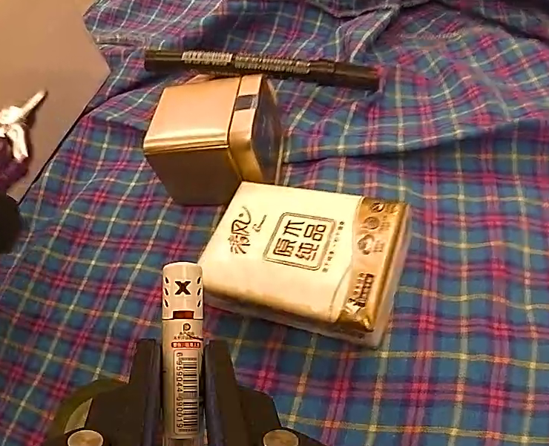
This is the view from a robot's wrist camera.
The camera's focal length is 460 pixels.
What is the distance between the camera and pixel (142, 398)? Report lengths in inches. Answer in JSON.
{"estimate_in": 3.5}

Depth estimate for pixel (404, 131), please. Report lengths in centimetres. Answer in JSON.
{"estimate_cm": 22.1}

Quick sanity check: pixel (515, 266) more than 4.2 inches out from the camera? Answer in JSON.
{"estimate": true}

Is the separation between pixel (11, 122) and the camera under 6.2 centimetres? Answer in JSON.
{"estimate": false}

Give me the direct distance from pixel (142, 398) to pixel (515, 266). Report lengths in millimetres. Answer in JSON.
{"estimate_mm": 156}

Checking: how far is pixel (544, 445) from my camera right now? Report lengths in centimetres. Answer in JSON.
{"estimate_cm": 12.7}

